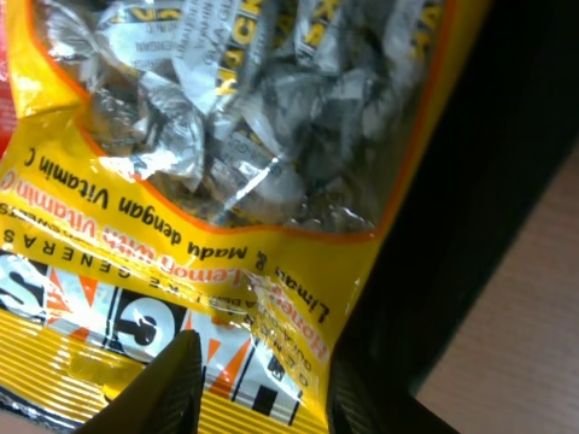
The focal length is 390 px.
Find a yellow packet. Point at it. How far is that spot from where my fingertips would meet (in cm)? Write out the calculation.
Where the fingertips would meet: at (258, 358), depth ~ 9.5 cm
Yellow packet: at (122, 257), depth ~ 8.9 cm
Ahead = object depth - fingertip depth = 8.9 - 9.5 = -0.6 cm
Right of the fingertips ~ -3.1 cm
Down from the fingertips ~ -2.5 cm
Total distance = sqrt(ahead**2 + right**2 + down**2) = sqrt((-0.6)**2 + (-3.1)**2 + (-2.5)**2) = 4.0 cm
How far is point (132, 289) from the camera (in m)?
0.099
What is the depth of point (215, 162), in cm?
8.1
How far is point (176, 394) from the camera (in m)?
0.074
